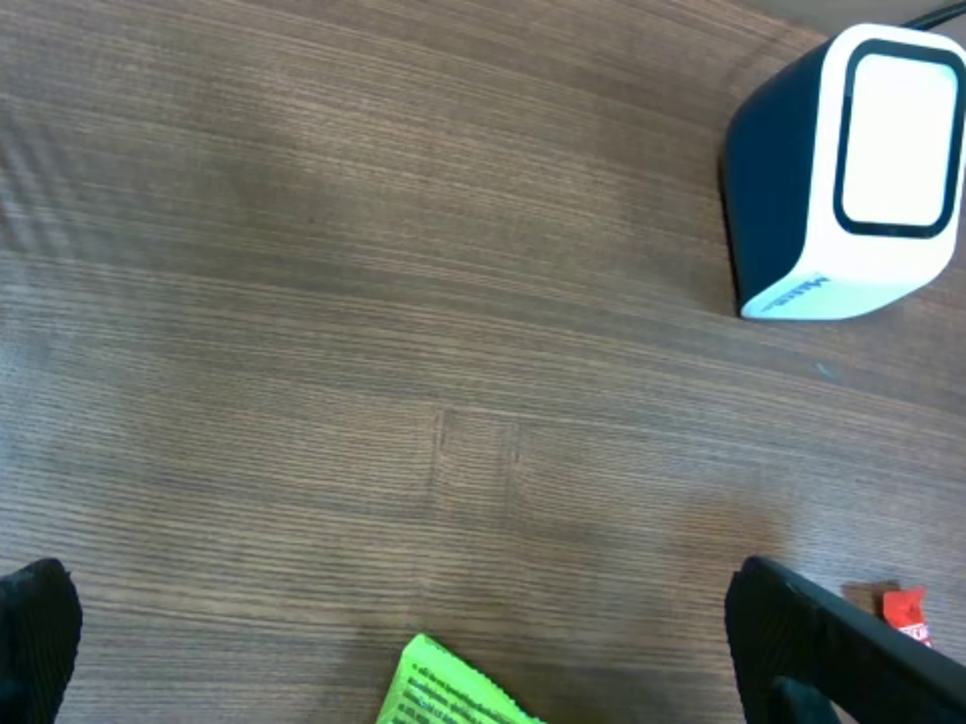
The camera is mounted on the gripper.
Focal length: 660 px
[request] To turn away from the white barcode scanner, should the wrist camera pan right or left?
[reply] Left.
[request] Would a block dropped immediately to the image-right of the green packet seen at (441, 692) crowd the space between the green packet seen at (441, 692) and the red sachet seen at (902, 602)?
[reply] Yes.
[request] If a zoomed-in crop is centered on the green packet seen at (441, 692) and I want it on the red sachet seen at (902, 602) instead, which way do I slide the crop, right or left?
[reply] Right.
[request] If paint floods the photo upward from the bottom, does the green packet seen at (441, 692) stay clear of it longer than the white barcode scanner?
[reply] No.
